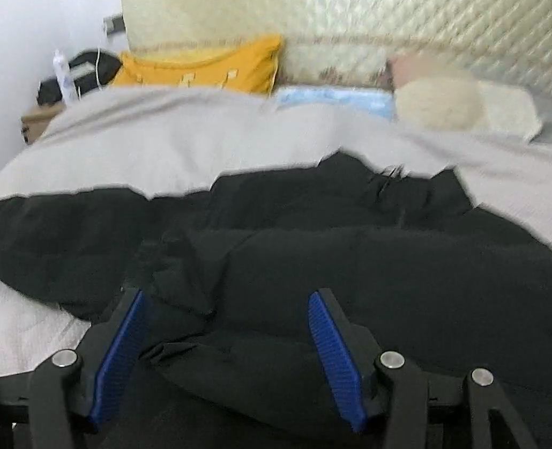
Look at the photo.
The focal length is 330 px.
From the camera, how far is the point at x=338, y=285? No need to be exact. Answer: around 233 millimeters
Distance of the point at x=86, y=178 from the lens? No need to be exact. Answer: around 589 millimeters
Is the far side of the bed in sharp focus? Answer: No, the far side of the bed looks soft and slightly blurry.
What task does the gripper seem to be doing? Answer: Handling or folding a black garment on a bed.
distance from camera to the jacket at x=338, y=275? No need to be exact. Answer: around 238 millimeters
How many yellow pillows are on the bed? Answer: There is one yellow pillow.
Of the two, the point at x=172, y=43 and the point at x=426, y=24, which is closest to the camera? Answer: the point at x=426, y=24
